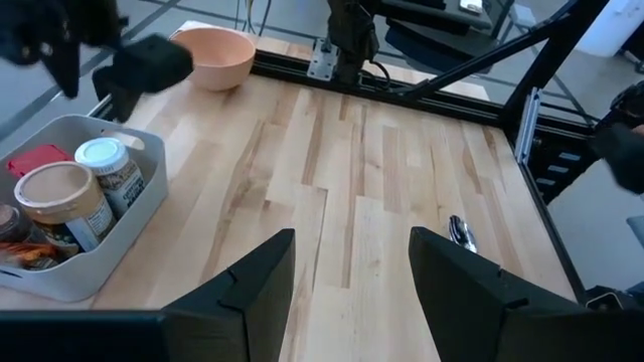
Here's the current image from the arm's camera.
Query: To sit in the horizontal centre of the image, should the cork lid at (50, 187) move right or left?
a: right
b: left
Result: a
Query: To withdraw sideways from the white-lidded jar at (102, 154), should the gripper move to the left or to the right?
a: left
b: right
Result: b
